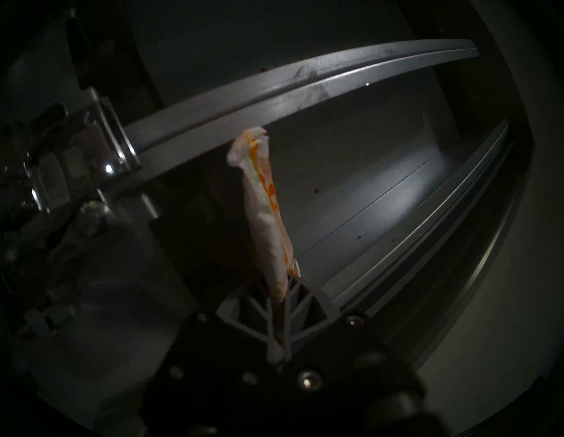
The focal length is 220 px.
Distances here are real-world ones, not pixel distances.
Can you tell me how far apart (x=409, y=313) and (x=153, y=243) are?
15.0 cm

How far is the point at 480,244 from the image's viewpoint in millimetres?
144

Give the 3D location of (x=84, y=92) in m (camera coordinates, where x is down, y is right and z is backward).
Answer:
(-0.050, -0.078, -0.068)

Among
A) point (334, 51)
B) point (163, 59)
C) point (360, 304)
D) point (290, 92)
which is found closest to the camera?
point (290, 92)

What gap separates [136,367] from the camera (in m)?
0.073

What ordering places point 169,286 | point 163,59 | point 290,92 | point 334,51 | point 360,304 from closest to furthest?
point 169,286 < point 290,92 < point 360,304 < point 163,59 < point 334,51

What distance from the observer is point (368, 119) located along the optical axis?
0.227m

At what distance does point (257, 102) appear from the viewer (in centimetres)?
10.2

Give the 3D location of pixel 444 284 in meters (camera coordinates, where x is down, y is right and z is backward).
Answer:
(0.046, 0.114, -0.132)

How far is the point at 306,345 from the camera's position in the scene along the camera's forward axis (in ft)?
0.209

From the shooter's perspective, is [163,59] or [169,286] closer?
[169,286]

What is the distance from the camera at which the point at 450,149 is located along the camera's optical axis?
280mm

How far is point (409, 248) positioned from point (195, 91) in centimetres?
20.4

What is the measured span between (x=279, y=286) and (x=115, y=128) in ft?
0.282

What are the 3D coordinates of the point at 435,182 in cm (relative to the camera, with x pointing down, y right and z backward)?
(-4.6, 21.1, -26.6)

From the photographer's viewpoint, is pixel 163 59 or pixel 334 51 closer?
pixel 163 59

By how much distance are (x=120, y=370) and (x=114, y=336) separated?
16mm

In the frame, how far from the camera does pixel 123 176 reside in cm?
6.5

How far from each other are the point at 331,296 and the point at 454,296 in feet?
0.287

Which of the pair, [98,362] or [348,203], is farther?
[348,203]

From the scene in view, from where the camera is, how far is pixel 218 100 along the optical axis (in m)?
0.094

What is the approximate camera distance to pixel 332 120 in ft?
0.692

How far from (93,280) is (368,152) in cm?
24.8
